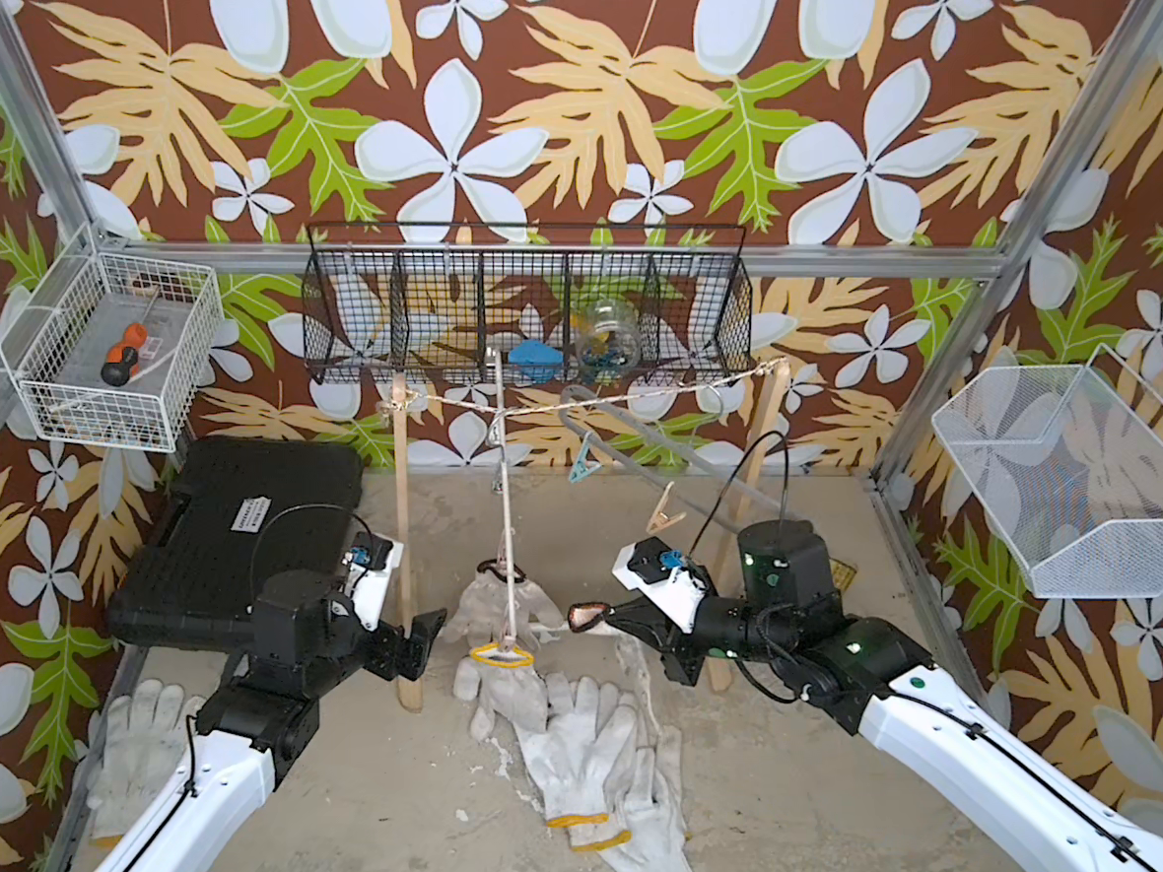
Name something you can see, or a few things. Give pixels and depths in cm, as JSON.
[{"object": "clear glass jar", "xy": [611, 346], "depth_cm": 99.5}, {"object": "black wire basket", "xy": [452, 301], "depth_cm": 100.7}, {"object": "white wire basket", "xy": [115, 347], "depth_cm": 81.7}, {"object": "white mesh basket", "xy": [1094, 485], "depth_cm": 82.7}, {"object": "blue object in basket", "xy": [532, 359], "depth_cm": 95.9}, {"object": "orange black screwdriver", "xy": [123, 360], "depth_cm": 81.1}]
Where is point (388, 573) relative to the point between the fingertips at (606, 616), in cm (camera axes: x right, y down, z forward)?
-21.9, -4.6, -4.0
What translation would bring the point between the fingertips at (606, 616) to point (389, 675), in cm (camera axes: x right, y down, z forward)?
-22.2, 5.8, -1.8
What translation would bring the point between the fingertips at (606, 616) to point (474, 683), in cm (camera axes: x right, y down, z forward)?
-14.3, 10.0, 15.7
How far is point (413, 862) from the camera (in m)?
0.839
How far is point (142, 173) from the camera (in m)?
0.881
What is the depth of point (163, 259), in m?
0.930
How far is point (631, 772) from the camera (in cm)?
88.1
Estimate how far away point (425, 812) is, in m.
0.878
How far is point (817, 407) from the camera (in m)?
1.165
